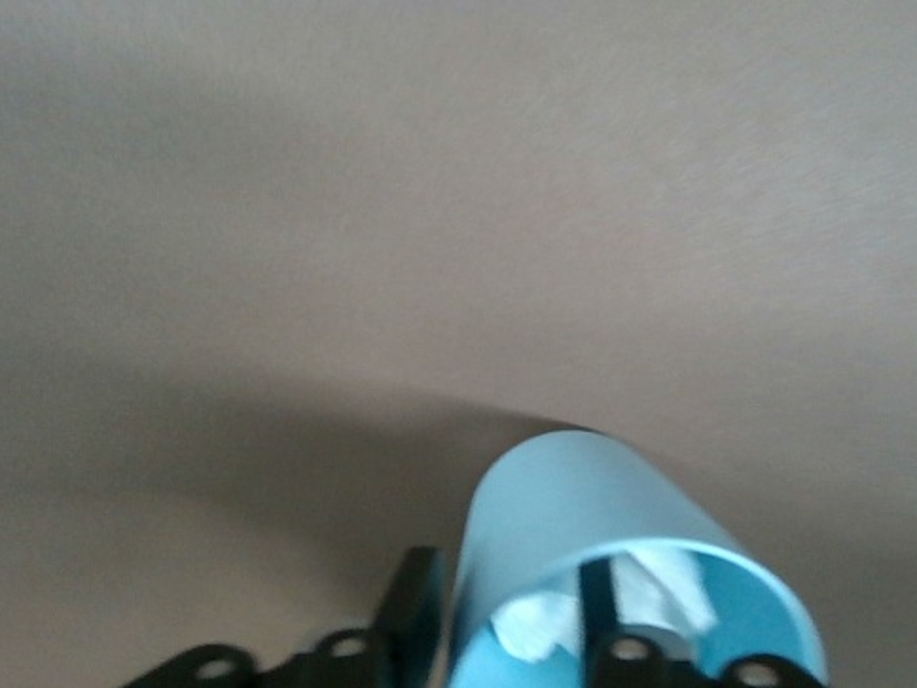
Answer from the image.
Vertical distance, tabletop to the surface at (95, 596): 0 mm
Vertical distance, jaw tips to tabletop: 49 mm
